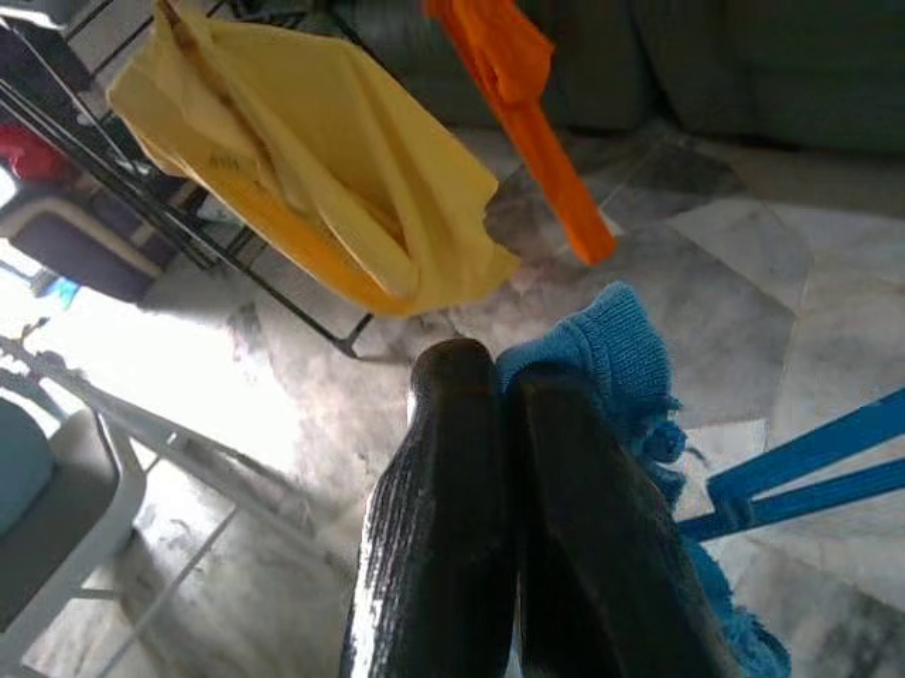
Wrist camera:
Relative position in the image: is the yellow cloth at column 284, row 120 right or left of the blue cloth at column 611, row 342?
left
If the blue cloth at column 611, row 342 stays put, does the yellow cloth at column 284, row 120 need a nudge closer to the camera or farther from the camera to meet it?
closer
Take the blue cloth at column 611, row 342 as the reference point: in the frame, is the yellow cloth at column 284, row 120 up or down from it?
up
